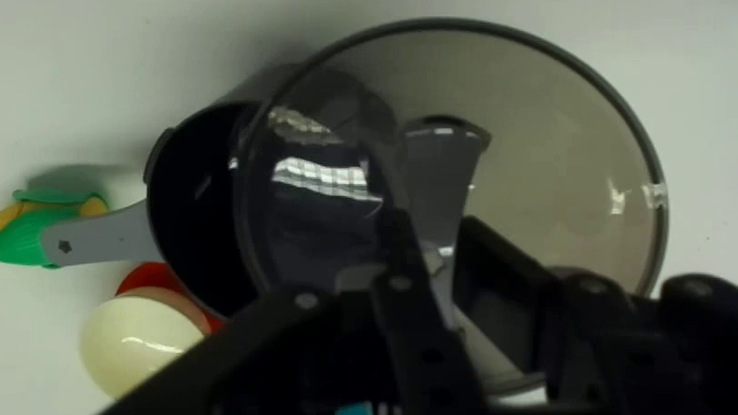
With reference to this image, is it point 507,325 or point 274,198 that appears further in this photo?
point 274,198

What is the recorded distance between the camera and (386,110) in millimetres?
188

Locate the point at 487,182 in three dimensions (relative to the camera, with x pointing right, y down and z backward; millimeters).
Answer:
(33, -7, -192)

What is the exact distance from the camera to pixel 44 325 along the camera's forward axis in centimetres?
42.8

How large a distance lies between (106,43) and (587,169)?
0.268 meters

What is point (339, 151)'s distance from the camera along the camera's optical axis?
189 millimetres

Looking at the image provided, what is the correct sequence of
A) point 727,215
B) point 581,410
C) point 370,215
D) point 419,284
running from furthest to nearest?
point 727,215
point 370,215
point 419,284
point 581,410

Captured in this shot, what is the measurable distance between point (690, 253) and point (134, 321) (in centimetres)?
30.9

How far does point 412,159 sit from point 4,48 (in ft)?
0.923

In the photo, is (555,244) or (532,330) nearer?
(532,330)

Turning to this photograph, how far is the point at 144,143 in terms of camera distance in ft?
1.215

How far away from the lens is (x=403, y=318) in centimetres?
11.5

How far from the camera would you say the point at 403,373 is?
97 mm

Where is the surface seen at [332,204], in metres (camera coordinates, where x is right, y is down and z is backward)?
(-0.011, -0.001, -0.190)

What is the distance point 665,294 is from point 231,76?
272 millimetres

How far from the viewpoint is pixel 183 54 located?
0.348 metres

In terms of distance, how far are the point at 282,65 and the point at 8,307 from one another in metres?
0.252

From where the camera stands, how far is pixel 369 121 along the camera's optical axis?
18.8 cm

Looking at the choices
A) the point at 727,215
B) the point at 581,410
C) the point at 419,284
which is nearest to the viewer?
the point at 581,410

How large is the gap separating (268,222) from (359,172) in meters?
0.030

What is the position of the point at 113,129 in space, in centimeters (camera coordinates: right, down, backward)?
(-14.6, -4.5, -36.8)

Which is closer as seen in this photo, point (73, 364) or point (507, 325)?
point (507, 325)

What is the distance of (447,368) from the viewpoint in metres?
0.098
